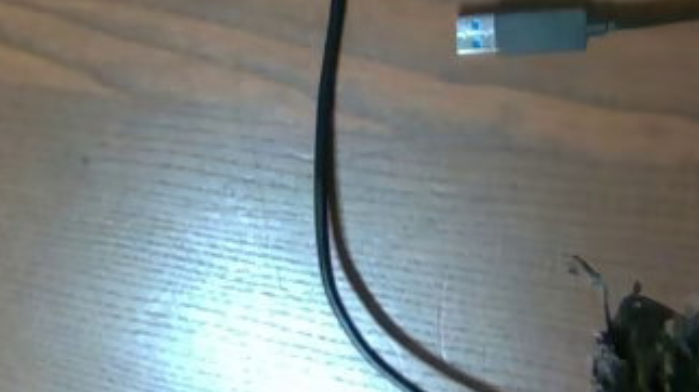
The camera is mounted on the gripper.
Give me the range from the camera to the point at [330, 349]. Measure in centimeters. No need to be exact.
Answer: 28 centimeters
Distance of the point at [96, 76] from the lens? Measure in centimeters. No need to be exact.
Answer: 26 centimeters
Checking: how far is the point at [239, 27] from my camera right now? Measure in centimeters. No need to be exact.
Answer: 25 centimeters
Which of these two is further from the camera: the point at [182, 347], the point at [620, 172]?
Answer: the point at [182, 347]
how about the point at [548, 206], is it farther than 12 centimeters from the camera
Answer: yep
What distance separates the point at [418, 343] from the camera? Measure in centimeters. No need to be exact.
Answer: 27 centimeters
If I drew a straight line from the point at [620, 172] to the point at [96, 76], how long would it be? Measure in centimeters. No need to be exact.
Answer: 19 centimeters
